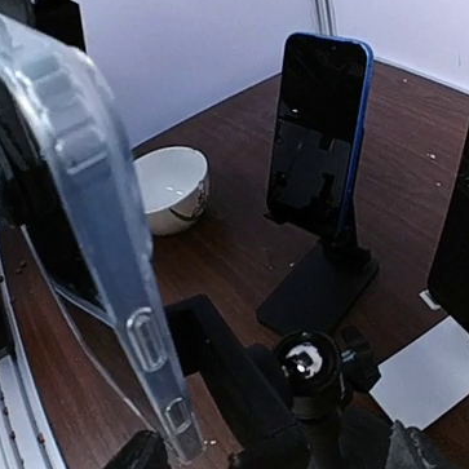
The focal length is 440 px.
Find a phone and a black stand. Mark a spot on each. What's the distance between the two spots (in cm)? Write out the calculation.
Phone: at (328, 71), depth ≈ 28.8 cm
Black stand: at (324, 284), depth ≈ 40.8 cm
Offset across the image ≈ 16.4 cm
Depth offset = 40.8 - 28.8 = 12.0 cm
Distance = √(offset across the image² + depth offset²) = √(16.4² + 12.0²) = 20.3 cm
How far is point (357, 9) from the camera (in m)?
0.762
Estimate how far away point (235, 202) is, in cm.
53.0
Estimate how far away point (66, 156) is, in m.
0.053
